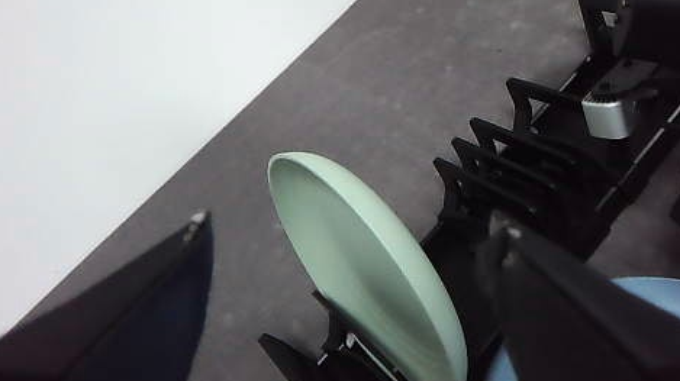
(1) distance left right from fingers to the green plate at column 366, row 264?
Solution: right by 1.2cm
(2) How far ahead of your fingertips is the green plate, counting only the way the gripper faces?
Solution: 30.4cm
